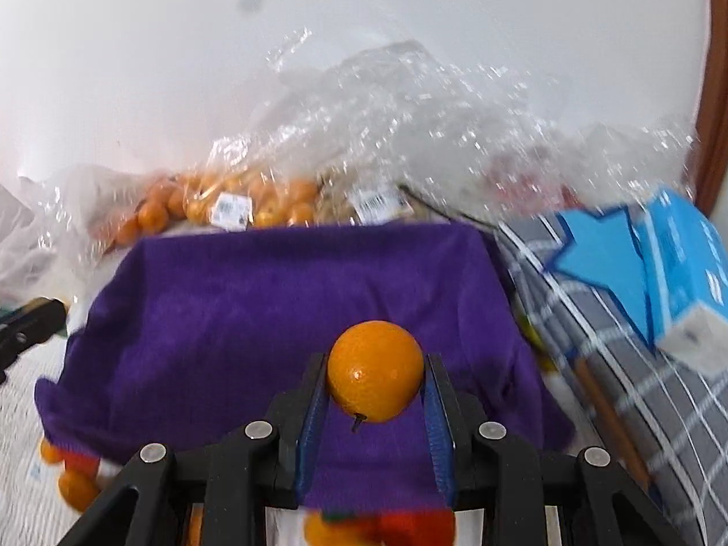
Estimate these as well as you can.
the orange at column 376, row 361 camera depth: 104 millimetres.
the orange at column 376, row 361 - width: 32 millimetres.
